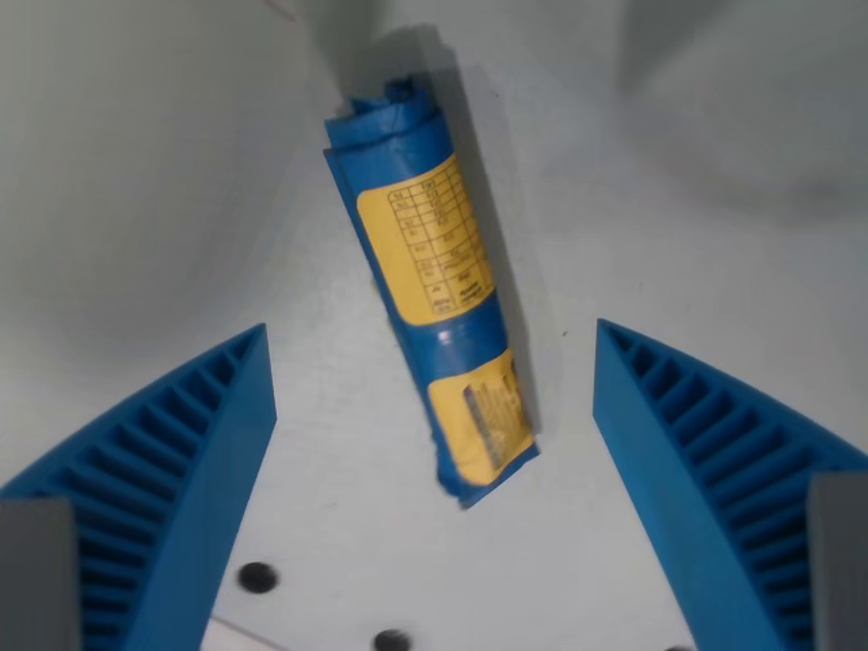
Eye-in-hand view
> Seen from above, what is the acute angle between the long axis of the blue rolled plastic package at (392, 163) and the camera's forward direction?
12°
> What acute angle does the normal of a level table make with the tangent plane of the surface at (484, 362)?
74°
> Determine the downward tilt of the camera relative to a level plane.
64°
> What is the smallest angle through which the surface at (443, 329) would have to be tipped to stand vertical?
85°
